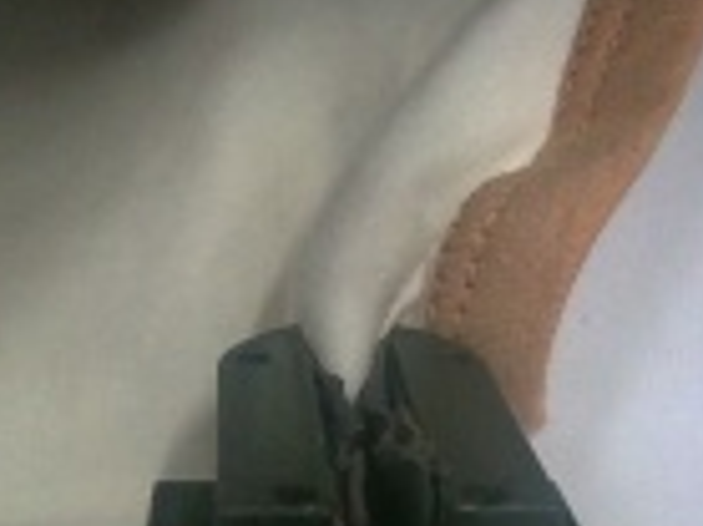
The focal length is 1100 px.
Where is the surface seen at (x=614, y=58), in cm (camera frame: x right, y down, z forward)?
(2.8, -2.2, 12.6)

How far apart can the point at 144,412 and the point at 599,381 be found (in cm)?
4.9

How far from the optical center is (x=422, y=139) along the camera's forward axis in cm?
12.8

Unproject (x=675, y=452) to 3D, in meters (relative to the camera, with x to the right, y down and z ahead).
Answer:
(0.032, 0.019, 0.111)

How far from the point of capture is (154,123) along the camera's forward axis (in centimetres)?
15.0

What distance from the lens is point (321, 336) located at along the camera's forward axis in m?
0.12

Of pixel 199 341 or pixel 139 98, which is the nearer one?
pixel 199 341

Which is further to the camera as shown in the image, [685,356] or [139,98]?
[139,98]

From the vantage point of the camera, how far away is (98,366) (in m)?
0.12

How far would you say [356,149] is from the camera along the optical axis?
137 millimetres

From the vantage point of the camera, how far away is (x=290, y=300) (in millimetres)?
125

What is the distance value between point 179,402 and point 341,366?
0.066ft

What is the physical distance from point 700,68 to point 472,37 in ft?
0.09

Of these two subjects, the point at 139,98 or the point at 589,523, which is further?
the point at 139,98

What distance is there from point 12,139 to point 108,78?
0.02 metres

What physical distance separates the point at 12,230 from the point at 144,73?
0.03m

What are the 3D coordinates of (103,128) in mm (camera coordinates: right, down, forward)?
(-35, -18, 152)

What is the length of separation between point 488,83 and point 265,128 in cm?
3.0

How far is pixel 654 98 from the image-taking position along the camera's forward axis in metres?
0.14

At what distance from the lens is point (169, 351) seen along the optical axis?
0.12 meters

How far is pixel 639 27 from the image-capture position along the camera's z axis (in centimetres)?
13.2
